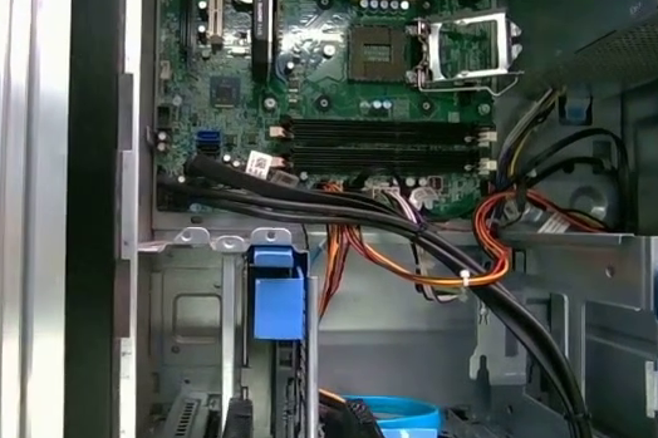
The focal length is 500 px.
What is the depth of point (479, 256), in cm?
35.3
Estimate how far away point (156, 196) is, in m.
0.348
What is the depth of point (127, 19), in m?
0.203
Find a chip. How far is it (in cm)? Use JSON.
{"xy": [377, 54], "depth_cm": 35.9}
